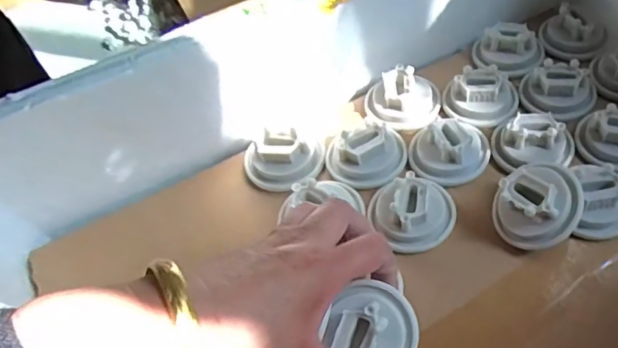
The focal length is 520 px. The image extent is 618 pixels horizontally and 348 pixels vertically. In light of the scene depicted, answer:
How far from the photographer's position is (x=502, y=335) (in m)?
0.31

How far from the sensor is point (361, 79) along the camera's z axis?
470 mm

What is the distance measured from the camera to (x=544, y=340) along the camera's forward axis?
30.2cm

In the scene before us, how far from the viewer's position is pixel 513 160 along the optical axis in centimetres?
38.3

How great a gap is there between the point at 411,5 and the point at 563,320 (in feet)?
0.92

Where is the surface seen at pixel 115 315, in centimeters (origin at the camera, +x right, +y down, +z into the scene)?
(-7.8, 6.1, 23.8)

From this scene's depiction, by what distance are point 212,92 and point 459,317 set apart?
25.3 cm

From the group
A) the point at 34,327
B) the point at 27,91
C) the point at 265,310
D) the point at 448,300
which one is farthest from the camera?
the point at 27,91

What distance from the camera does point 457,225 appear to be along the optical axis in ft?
1.22

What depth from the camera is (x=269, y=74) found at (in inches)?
17.25

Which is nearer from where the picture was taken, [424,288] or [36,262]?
[424,288]

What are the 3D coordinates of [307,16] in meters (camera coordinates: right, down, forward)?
(0.003, -0.115, 0.410)

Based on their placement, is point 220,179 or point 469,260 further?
point 220,179

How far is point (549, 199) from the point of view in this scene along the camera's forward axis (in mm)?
318

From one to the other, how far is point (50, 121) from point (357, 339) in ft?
0.81

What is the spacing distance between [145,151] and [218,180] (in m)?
0.06

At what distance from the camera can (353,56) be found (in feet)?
1.48

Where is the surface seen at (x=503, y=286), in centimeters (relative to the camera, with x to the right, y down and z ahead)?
(13.3, 7.7, 33.3)

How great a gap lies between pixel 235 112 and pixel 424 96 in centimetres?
15.6

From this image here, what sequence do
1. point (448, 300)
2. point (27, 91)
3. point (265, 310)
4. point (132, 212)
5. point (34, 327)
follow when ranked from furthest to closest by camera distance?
point (132, 212) → point (27, 91) → point (448, 300) → point (265, 310) → point (34, 327)

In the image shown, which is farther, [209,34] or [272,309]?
[209,34]

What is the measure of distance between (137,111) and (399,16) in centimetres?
21.5

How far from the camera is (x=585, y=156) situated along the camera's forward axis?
1.250 ft
